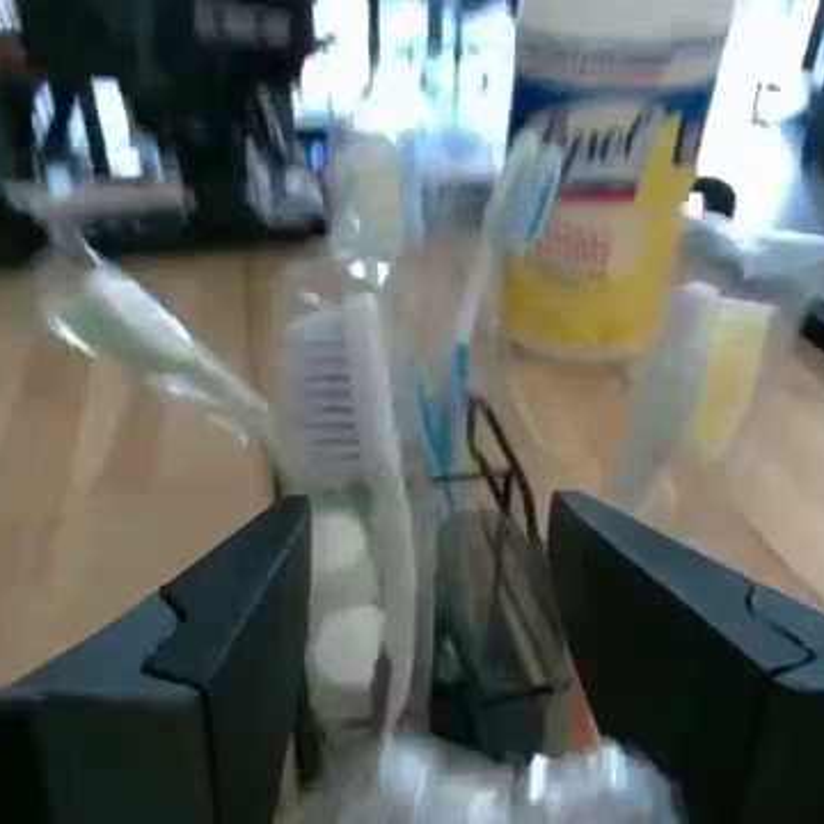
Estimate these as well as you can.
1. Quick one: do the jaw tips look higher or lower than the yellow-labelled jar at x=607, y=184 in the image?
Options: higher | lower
lower
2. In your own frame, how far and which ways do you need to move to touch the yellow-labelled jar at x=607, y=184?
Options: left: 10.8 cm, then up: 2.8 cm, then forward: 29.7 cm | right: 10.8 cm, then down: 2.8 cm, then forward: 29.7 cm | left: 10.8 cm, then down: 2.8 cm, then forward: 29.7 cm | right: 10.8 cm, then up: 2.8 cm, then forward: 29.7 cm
right: 10.8 cm, then up: 2.8 cm, then forward: 29.7 cm
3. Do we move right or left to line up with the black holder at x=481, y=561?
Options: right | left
right
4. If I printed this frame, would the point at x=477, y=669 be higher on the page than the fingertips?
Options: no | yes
no
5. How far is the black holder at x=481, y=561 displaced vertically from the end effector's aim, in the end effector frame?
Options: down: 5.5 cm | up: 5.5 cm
down: 5.5 cm
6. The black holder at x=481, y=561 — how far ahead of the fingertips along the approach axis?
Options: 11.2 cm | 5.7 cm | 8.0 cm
8.0 cm
